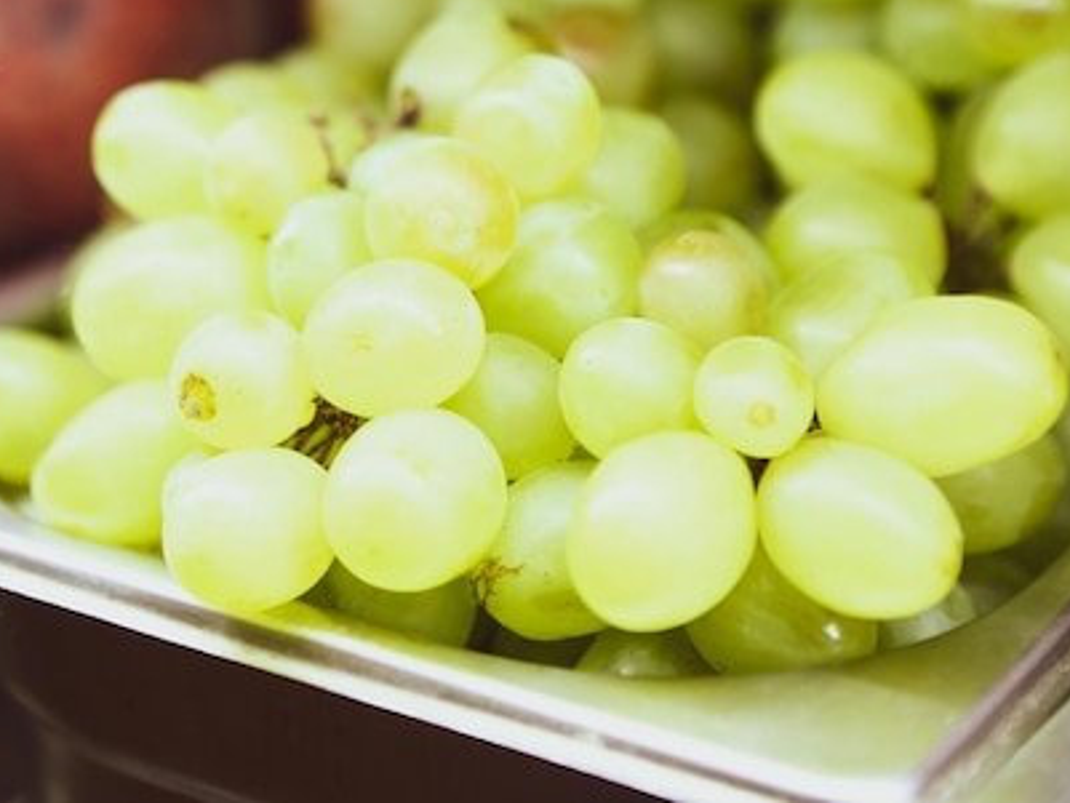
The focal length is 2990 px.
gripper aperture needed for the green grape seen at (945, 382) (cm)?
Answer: 1.8 centimetres
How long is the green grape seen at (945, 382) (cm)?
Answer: 2.6 centimetres
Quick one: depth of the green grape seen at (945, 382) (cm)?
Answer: 30.5 centimetres
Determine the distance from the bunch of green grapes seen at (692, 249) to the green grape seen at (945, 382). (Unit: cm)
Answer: 3.6 centimetres
